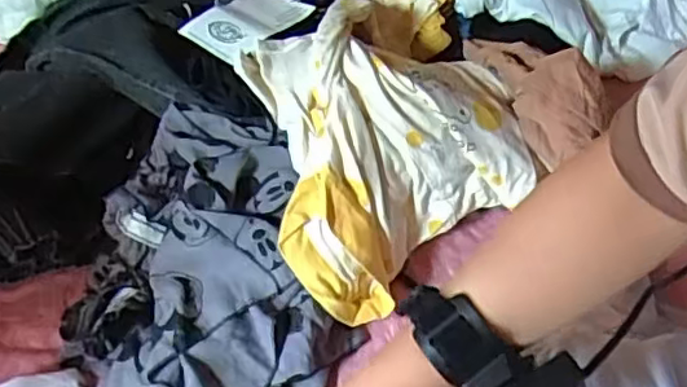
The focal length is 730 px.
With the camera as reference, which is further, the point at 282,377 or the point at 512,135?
the point at 512,135

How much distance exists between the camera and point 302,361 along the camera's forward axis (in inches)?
23.28

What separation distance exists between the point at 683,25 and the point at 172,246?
667 millimetres

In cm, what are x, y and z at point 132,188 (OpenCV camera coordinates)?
(-18.7, -0.6, 66.4)

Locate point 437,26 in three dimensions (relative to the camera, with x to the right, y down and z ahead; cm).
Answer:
(10.9, -19.2, 82.1)

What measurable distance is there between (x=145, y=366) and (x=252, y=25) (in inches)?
13.62

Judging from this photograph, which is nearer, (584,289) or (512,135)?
(584,289)

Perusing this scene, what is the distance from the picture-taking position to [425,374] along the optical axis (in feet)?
1.289

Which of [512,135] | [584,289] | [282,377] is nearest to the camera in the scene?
[584,289]

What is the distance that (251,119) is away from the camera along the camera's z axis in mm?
698

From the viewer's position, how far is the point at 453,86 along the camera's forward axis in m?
0.710

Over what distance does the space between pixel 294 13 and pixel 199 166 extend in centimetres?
24.4

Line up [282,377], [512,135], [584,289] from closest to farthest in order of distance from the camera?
[584,289] → [282,377] → [512,135]

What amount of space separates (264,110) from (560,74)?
285mm

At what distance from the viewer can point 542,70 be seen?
2.296 ft

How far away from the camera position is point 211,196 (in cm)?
62.1

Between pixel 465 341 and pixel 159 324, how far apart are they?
31.2cm

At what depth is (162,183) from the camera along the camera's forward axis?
26.31 inches

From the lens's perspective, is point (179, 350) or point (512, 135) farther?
point (512, 135)

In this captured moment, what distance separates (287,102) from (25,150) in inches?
10.13

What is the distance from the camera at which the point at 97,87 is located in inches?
29.84

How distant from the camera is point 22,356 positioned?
0.665 meters

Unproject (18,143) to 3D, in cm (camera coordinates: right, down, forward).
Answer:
(-30.7, -5.0, 71.0)
